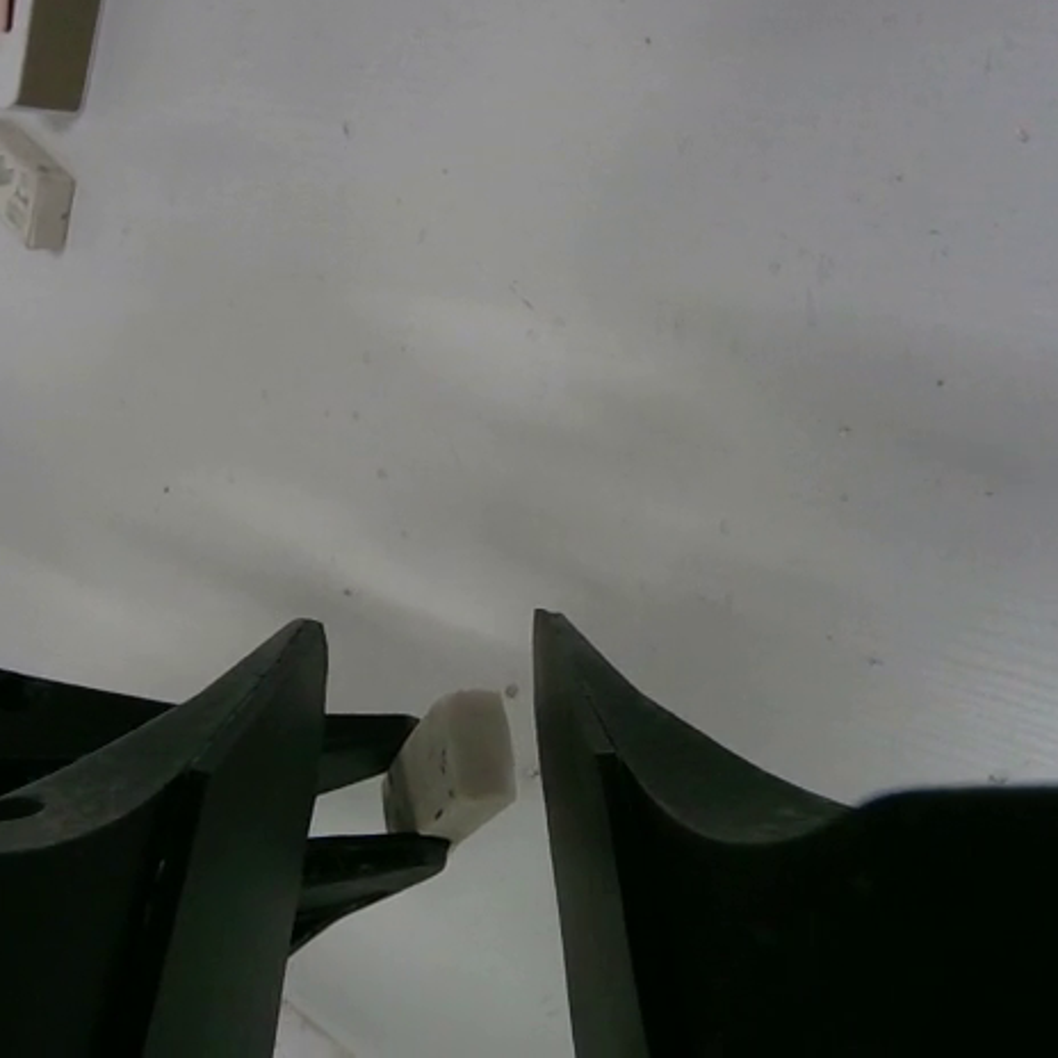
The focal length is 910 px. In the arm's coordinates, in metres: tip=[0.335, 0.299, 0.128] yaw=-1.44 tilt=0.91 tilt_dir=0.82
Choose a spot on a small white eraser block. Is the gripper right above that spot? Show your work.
Small white eraser block: pixel (452, 774)
Where the gripper would land: (693, 522)
Offset right in the image ~ -0.001 m
Offset up in the image ~ -0.028 m
Image right, in the arm's axes = (cos(yaw), sin(yaw)) = (cos(-1.44), sin(-1.44)) = (0.130, -0.991)
Image up, in the arm's axes = (-sin(yaw), cos(yaw)) = (0.991, 0.130)
Move = offset right * image right + offset up * image up = -0.001 * (0.130, -0.991) + (-0.028) * (0.991, 0.130) = (-0.028, -0.003) m
Target = tip + move = (0.335, 0.299) + (-0.028, -0.003) = (0.307, 0.296) m
Length of the move = sqrt((-0.028)**2 + (-0.003)**2) = 0.028 m
Lined up (within 0.02 m)? 0.028 >= 0.02, so no
